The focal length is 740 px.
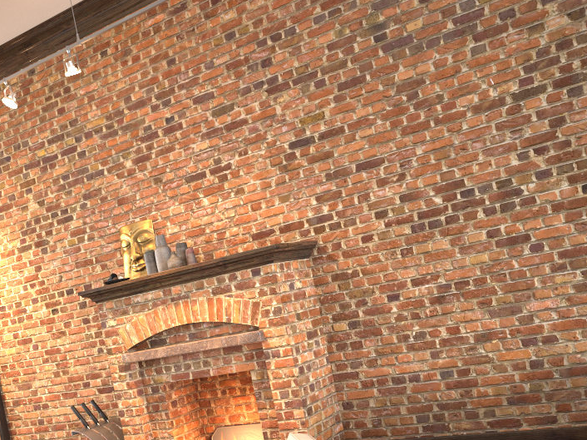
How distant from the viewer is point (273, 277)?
5.32m

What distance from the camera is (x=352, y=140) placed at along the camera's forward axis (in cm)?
561

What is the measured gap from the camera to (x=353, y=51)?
560cm

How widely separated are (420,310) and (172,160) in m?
2.53

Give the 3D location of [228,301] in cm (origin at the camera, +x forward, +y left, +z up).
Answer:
(552, 49, -61)

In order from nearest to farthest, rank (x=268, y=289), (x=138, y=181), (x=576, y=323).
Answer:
1. (x=576, y=323)
2. (x=268, y=289)
3. (x=138, y=181)

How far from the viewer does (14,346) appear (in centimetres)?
751

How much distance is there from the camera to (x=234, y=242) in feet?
20.1

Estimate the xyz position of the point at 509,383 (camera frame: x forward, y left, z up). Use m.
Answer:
(5.04, -1.49, -1.13)

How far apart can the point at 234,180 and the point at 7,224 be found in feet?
9.27

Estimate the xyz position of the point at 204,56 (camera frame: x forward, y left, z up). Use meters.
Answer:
(6.25, 0.74, 1.34)

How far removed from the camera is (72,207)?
7.04 m

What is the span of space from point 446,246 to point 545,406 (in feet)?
4.20

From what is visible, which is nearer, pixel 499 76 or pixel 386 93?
pixel 499 76

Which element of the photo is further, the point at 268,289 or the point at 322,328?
the point at 322,328

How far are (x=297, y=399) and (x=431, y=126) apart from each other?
7.07 feet

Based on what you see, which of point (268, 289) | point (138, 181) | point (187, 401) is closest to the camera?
point (268, 289)

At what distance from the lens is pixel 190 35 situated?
6.32m

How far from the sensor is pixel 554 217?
4.91 m

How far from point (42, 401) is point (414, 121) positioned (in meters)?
4.70

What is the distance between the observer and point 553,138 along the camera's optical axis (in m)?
4.92

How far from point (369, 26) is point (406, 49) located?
347mm

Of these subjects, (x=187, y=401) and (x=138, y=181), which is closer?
(x=187, y=401)
